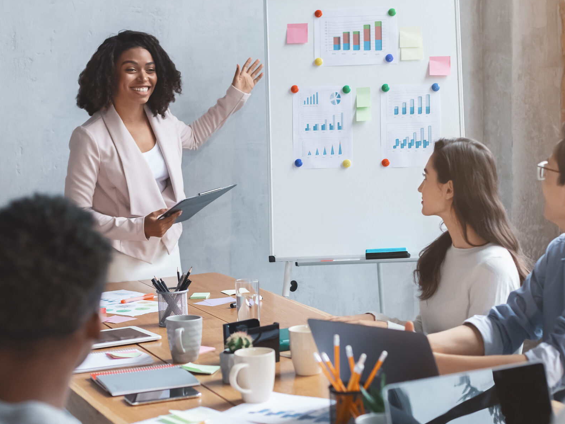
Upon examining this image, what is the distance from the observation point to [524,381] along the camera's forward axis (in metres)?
1.17

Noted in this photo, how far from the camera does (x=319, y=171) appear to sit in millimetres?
3212

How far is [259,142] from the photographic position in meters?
3.74

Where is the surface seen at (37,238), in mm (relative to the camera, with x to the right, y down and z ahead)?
(-237, 26, 782)

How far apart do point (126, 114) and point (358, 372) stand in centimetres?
215

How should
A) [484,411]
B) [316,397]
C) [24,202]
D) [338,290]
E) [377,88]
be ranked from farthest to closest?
[338,290], [377,88], [316,397], [484,411], [24,202]

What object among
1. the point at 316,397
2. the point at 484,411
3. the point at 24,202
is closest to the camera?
the point at 24,202

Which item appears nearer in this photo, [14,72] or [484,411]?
[484,411]

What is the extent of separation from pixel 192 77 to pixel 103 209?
822 mm

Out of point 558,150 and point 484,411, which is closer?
point 484,411

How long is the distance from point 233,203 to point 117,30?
36.2 inches

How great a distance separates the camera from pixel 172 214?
2.67 m

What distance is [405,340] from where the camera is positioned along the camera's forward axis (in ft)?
4.42

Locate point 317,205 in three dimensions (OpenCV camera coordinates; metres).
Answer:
(0.14, -0.02, 3.22)

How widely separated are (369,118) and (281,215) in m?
0.53

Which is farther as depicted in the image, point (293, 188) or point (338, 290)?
point (338, 290)

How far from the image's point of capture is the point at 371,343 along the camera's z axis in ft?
4.58

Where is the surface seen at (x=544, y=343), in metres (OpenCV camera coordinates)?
(0.57, 0.28, 1.66)

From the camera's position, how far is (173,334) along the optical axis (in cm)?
182

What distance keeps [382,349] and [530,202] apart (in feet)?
8.49

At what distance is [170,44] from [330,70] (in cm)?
81

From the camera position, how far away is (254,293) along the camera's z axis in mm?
2156

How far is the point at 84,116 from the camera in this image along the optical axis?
3464 mm
